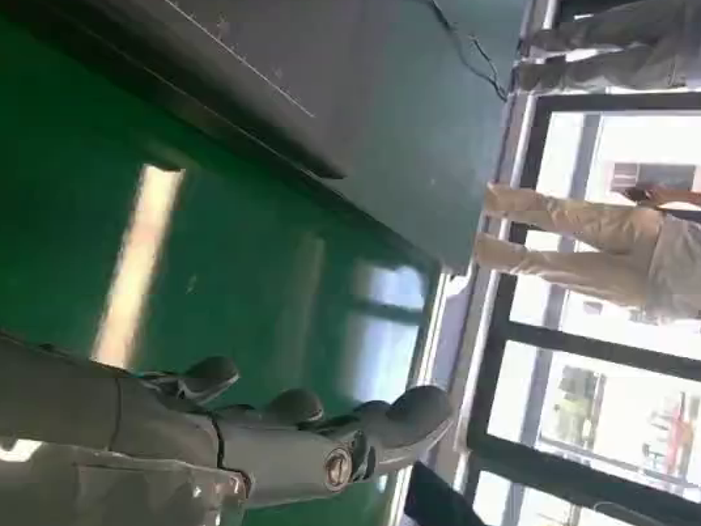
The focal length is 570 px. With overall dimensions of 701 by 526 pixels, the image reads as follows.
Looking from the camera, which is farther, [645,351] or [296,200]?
[645,351]

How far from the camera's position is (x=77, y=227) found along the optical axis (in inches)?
13.10

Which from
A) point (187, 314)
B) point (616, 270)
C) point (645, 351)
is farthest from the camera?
point (645, 351)

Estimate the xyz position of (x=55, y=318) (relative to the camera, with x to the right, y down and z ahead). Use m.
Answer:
(-0.179, 0.034, 0.328)

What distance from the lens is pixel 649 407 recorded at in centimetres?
271.4

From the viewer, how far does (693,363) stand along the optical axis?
2.659m

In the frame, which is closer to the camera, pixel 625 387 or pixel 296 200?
pixel 296 200

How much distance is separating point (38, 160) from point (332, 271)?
30.7cm

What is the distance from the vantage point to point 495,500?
288.3cm

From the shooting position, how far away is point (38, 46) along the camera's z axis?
299 mm

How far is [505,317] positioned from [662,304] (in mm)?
1124

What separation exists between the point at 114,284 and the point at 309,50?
196mm

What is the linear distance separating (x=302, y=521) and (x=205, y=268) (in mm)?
292

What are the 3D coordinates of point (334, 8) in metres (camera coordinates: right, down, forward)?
(-0.011, -0.166, 0.365)

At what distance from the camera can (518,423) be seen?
2.959 m

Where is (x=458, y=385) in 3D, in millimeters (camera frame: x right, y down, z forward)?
(512, 590, 2793)

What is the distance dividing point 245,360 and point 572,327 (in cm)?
273.1

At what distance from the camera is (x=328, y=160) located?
38.9 cm

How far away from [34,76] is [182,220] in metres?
0.135

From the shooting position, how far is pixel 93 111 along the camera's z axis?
1.087ft

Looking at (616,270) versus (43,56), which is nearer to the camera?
(43,56)

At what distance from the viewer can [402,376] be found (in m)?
0.719

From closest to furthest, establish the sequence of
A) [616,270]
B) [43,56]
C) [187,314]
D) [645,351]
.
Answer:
[43,56]
[187,314]
[616,270]
[645,351]
